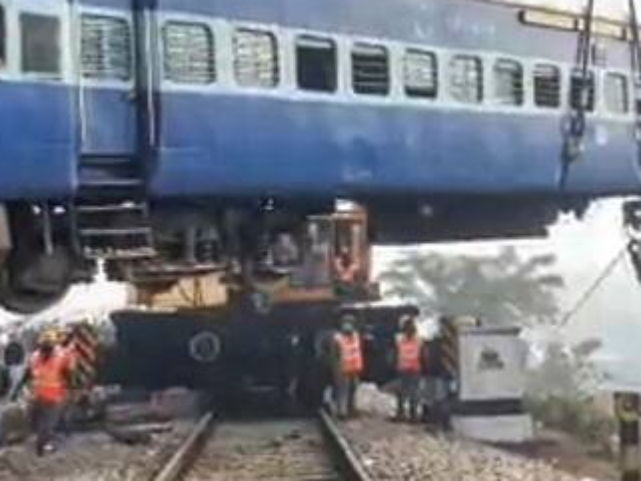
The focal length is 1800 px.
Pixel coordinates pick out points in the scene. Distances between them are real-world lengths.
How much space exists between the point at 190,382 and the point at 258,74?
7927 millimetres

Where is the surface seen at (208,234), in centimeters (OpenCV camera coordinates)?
(-80, -4, 1276)

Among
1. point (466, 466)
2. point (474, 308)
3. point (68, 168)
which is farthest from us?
point (474, 308)

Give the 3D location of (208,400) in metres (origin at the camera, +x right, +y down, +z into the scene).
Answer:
(-1.27, 1.82, 20.48)

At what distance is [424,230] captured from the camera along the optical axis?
684 inches

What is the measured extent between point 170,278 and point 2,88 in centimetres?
339

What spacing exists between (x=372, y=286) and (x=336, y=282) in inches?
55.5

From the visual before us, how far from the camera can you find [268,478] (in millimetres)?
13087

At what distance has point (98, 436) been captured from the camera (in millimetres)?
17752

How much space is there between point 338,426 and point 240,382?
241cm

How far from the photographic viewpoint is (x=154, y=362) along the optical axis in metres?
19.4

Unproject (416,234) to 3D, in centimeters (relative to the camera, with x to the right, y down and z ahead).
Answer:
(93, -6, 1750)

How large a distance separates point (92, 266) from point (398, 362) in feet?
29.3

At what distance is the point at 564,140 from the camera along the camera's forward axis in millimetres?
15755

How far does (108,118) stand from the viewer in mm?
10982

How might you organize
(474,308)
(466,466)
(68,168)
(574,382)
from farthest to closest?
(474,308), (574,382), (466,466), (68,168)

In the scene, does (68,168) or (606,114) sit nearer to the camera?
(68,168)

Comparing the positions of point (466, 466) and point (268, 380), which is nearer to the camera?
point (466, 466)

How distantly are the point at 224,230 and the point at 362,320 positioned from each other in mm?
7445

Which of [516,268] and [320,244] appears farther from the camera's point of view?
[516,268]

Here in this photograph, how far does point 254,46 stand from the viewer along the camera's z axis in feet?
39.8

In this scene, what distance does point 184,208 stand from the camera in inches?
488

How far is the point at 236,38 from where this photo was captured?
39.2 feet
